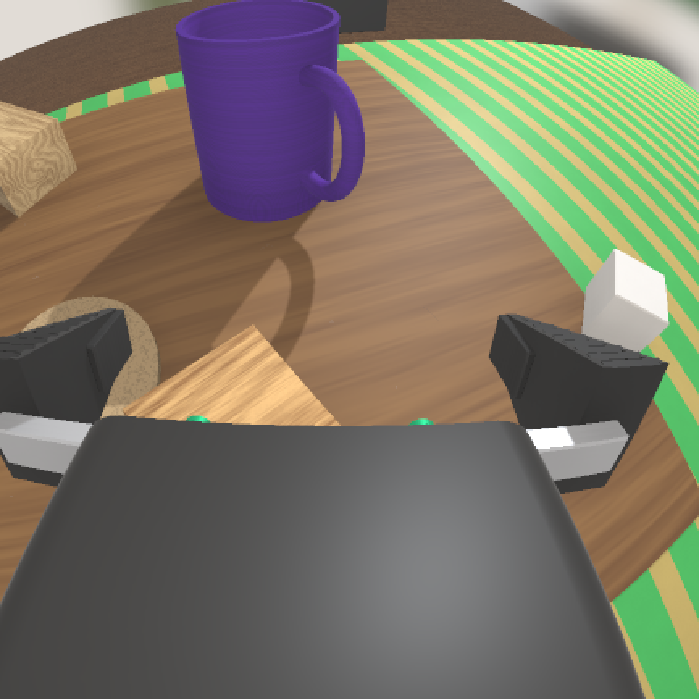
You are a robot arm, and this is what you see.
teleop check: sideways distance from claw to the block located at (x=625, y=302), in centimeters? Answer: 14.7 centimeters right, approximately.
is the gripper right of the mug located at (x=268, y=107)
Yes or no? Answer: Yes.
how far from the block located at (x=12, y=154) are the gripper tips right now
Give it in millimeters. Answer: 237 millimeters away.
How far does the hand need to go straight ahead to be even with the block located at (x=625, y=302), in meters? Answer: I'd say 0.052 meters.
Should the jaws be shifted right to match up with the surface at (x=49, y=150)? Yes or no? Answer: No.
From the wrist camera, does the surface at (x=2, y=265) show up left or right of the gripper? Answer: Left for the surface at (x=2, y=265).
